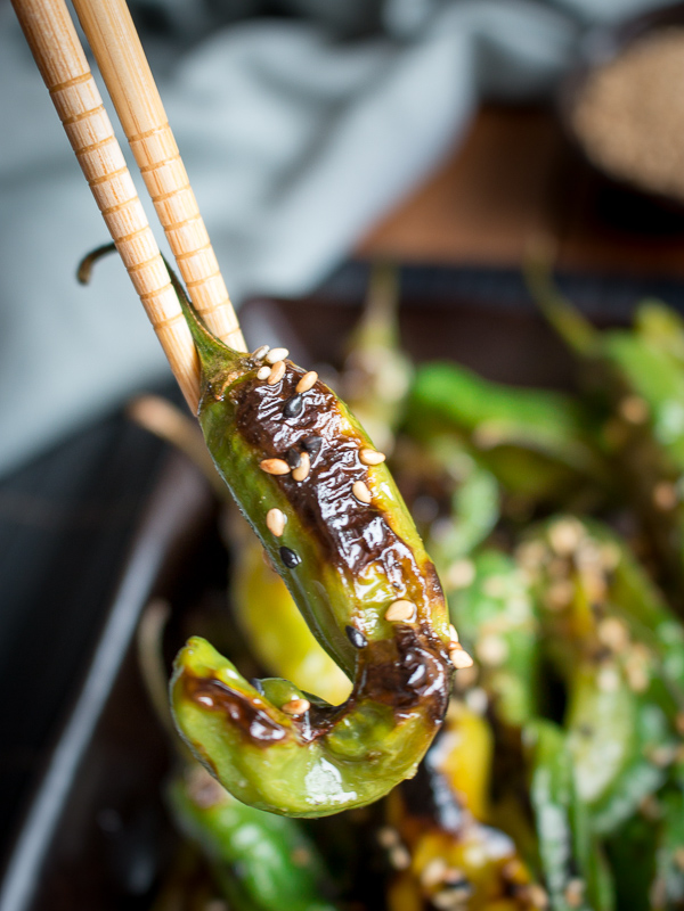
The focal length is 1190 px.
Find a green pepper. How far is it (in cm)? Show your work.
Pixel: (331, 589)
Edge pixels: (281, 352), (340, 807)
Size in the image = √((340 − 281)² + (807 − 352)²) = 459 px
Real size ≈ 5.4 cm
Depth = focal length × real size / size in the image = 1190 × 5.4 / 459 = 14.0 cm
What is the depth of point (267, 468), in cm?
14.0
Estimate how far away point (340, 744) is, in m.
0.139
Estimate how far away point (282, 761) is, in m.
0.138
